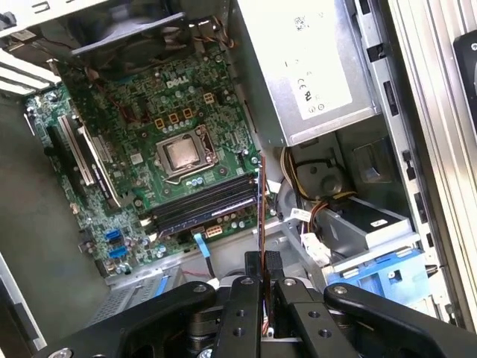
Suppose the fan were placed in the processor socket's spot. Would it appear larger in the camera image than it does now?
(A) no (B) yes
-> A
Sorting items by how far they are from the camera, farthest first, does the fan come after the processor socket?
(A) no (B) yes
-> B
